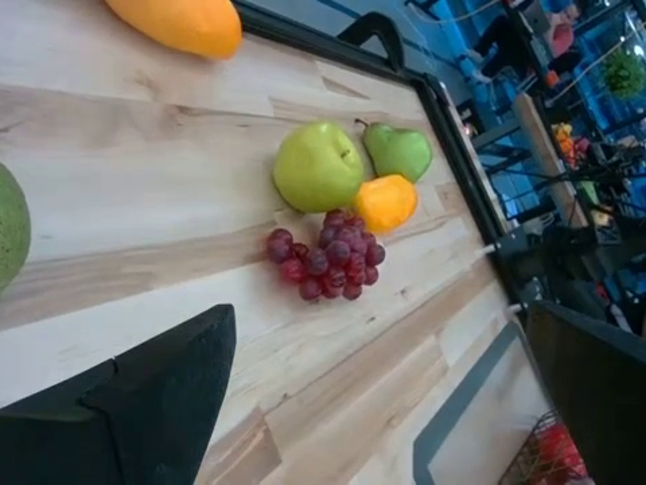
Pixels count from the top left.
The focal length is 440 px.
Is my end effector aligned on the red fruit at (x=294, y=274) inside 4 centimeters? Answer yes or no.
No
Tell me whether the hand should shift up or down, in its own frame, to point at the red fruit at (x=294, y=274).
It's down in the gripper's frame.
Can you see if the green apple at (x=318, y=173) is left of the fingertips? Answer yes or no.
Yes
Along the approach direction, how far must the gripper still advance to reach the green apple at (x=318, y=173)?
25.8 centimeters more.
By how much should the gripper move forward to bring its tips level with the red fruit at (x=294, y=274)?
It's 20.5 centimeters.
